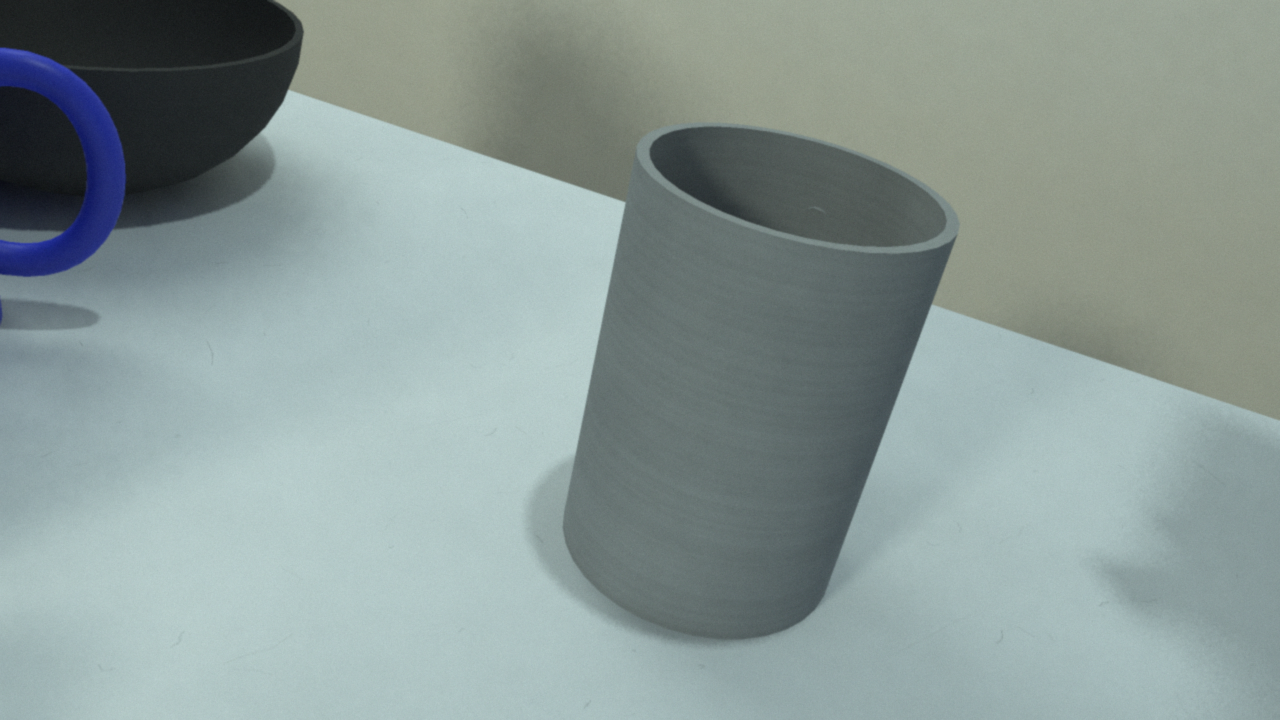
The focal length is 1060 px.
By my estimate, the surface at (827, 303) is 0.219 meters from the camera.
The surface at (637, 551) appears at a camera distance of 0.259 meters.
The distance of the mug at (746, 371) from the surface at (907, 248) is about 0.042 meters.
Measured in 3D, the distance from the surface at (453, 396) to the surface at (827, 303) is 0.155 meters.
In camera coordinates, the mug at (746, 371) has a depth of 0.227 meters.
